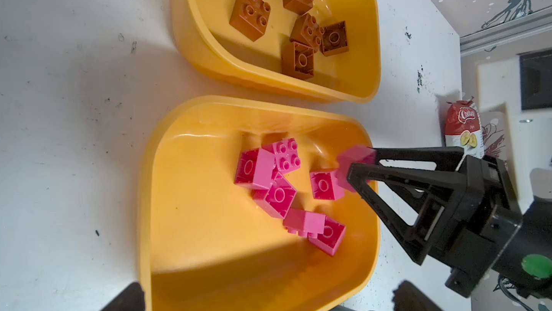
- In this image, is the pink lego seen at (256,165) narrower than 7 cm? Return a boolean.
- True
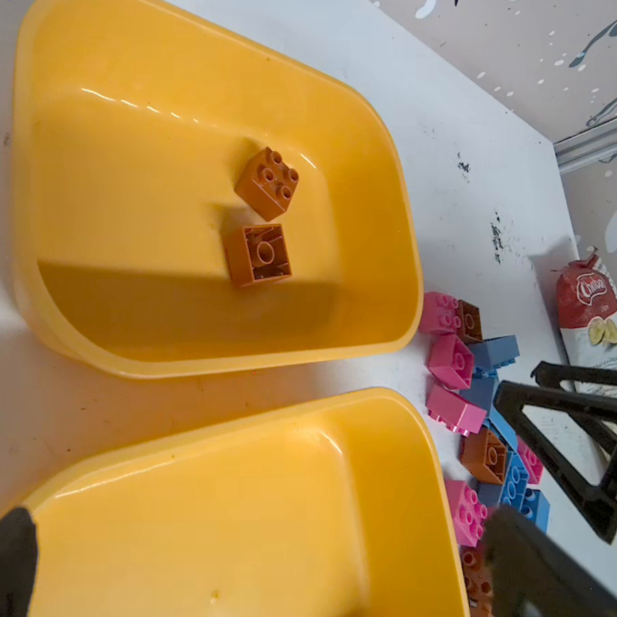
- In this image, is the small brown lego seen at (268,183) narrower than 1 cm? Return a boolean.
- False
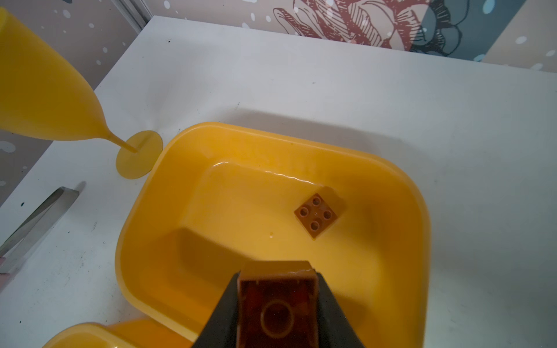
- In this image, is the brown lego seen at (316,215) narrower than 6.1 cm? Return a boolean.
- True
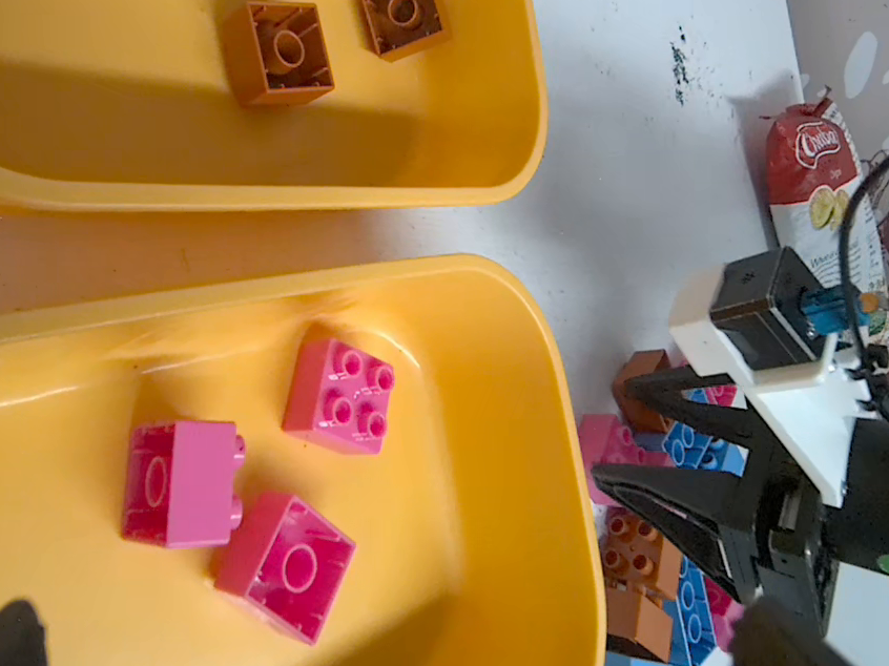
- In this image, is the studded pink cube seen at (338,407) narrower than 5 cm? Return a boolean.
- True
